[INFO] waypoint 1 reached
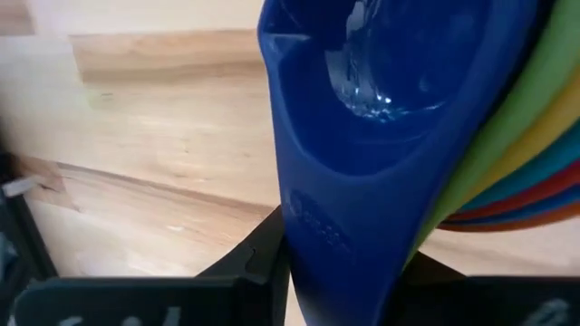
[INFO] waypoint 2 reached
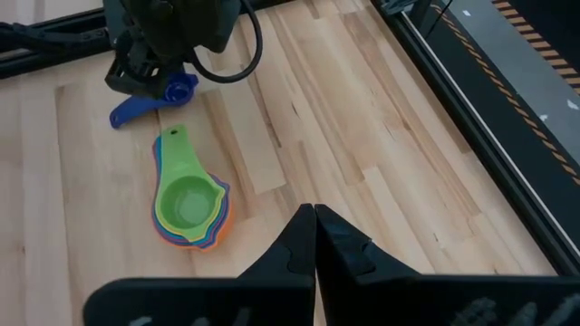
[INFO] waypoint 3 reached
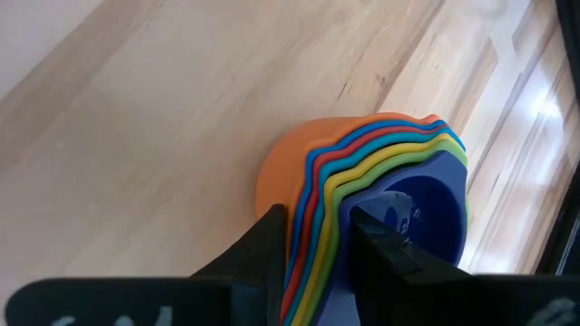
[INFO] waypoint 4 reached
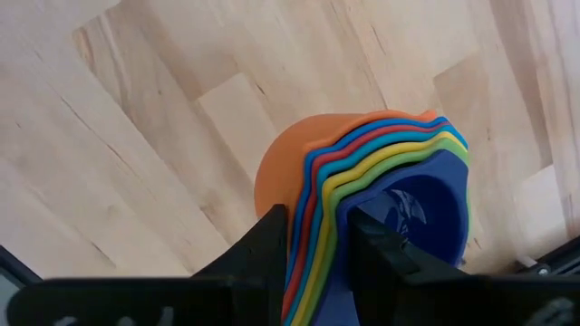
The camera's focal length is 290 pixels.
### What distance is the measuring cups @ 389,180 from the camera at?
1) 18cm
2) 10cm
2

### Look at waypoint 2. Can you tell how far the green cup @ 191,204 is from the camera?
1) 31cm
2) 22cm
1

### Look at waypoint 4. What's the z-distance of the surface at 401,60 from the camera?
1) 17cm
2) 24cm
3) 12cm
2

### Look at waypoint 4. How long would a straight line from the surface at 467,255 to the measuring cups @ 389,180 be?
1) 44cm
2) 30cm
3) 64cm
2

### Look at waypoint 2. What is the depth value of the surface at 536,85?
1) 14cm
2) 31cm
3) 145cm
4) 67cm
3

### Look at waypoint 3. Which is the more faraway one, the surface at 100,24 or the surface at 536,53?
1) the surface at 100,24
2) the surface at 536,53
2

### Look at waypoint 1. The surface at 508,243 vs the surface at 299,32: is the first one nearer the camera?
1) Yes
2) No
2

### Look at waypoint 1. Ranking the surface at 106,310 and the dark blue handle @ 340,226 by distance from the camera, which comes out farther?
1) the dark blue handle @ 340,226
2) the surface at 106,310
1

